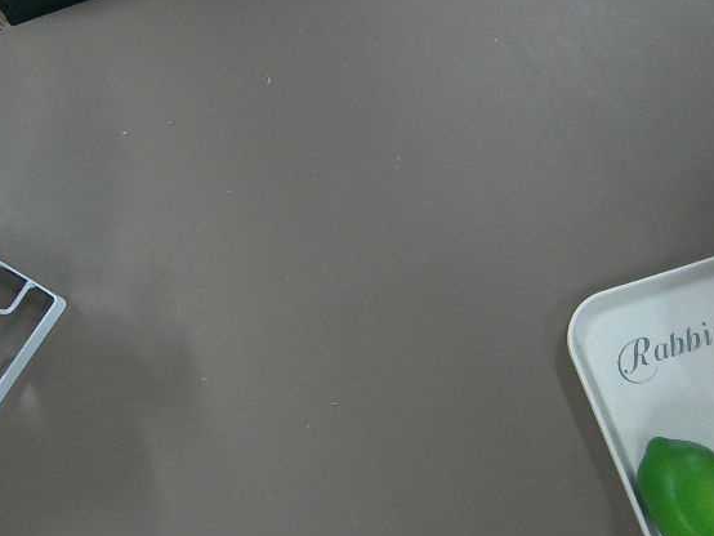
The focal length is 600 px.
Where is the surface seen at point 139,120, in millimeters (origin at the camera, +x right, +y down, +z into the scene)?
(-170, -115, 464)

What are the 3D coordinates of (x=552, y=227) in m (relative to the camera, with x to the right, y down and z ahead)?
(0.138, -0.029, 0.427)

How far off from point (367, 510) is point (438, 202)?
21.4 cm

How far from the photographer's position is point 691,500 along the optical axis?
0.333m

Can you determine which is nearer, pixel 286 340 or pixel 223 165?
pixel 286 340

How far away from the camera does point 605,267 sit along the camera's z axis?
16.43 inches

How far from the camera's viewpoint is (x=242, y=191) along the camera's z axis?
1.456 ft

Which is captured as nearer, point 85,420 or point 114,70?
point 85,420

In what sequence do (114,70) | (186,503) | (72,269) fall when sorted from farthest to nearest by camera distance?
1. (114,70)
2. (72,269)
3. (186,503)

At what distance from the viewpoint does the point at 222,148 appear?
45.5cm

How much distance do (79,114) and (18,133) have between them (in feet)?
0.164

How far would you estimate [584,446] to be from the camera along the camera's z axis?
38.5 centimetres

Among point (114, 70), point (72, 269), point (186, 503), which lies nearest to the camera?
point (186, 503)

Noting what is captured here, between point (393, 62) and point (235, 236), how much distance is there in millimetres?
184

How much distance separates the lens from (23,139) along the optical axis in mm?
464

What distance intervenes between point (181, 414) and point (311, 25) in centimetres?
31.6

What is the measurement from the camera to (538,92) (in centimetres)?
45.7

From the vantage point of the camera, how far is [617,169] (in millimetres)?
437

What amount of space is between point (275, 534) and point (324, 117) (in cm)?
29.5

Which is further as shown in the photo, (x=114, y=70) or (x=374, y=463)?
(x=114, y=70)

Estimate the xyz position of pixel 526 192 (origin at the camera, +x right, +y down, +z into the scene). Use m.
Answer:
(0.122, -0.054, 0.435)

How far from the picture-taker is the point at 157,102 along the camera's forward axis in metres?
0.468

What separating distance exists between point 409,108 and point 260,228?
0.145 meters
